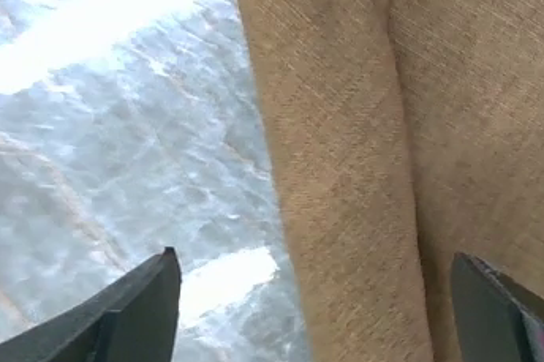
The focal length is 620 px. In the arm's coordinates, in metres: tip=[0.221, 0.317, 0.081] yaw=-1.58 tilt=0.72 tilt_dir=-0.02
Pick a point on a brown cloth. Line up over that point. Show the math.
Brown cloth: at (503, 79)
Going straight down, the gripper lands at: (314, 232)
Offset right in the picture ≈ 0.065 m
Offset up in the picture ≈ 0.047 m
Picture right, in the arm's axes = (cos(yaw), sin(yaw)) = (cos(-1.58), sin(-1.58)) = (-0.009, -1.000)
Picture up, in the arm's axes = (-sin(yaw), cos(yaw)) = (1.000, -0.009)
Move = offset right · picture right + offset up · picture up = 0.065 · (-0.009, -1.000) + 0.047 · (1.000, -0.009) = (0.046, -0.065) m
Target = tip + move = (0.221, 0.317) + (0.046, -0.065) = (0.267, 0.252) m
Distance to move = √(0.046² + (-0.065)²) = 0.080 m
Lined up before moving (within 0.02 m)? 0.080 ≥ 0.02, so no
